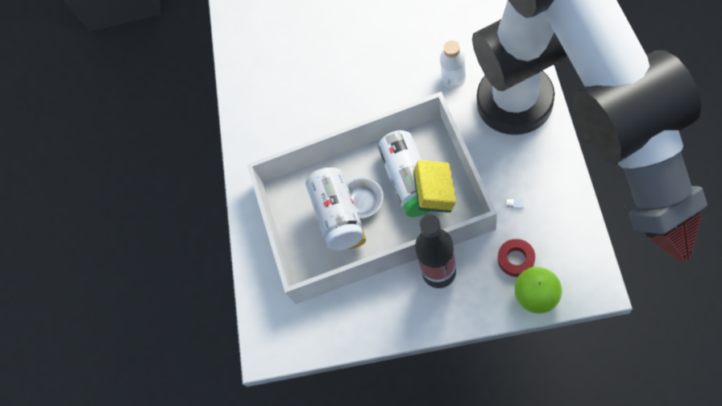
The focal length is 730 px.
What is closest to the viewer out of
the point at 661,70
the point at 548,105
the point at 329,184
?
the point at 661,70

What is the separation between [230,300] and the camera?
2.313 meters

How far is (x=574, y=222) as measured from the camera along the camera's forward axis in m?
1.275

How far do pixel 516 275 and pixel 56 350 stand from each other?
169.2 cm

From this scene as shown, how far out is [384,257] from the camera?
4.048ft

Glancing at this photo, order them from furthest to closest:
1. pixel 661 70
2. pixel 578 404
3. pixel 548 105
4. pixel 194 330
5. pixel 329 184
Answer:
pixel 194 330, pixel 578 404, pixel 548 105, pixel 329 184, pixel 661 70

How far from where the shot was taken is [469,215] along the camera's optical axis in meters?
1.307

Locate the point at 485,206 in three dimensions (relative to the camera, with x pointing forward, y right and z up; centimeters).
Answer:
(126.5, 21.6, -0.6)

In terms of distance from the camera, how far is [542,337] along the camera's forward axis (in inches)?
83.38

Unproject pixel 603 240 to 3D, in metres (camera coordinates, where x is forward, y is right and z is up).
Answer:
(1.255, 0.417, -0.064)

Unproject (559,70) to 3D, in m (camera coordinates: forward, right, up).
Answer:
(2.454, 0.669, 0.446)

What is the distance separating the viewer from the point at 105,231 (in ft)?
8.145

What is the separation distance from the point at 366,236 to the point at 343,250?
49 mm

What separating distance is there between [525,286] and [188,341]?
4.589 ft

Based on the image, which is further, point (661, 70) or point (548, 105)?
point (548, 105)

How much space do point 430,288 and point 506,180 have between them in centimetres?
24.6

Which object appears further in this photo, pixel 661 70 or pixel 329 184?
pixel 329 184

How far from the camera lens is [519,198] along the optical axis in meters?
1.300

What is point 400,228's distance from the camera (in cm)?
131.8

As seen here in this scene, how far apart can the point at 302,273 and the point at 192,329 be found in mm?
1105

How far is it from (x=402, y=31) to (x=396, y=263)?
1.650 ft

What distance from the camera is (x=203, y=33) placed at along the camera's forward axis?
275.3 cm
